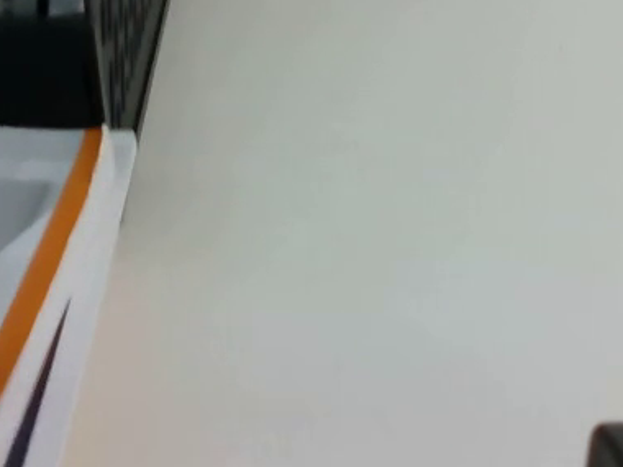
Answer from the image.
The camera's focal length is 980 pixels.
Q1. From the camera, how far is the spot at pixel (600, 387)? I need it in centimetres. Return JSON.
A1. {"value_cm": 32.2}

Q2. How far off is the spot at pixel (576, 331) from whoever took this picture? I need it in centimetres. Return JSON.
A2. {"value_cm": 34.0}

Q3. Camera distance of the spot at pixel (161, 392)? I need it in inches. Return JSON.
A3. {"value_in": 12.3}

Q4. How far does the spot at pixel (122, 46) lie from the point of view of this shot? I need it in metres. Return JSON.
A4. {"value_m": 0.382}

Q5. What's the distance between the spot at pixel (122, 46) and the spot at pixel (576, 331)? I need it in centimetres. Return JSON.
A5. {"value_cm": 19.9}

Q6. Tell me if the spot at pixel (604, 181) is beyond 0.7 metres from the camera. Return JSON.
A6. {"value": false}

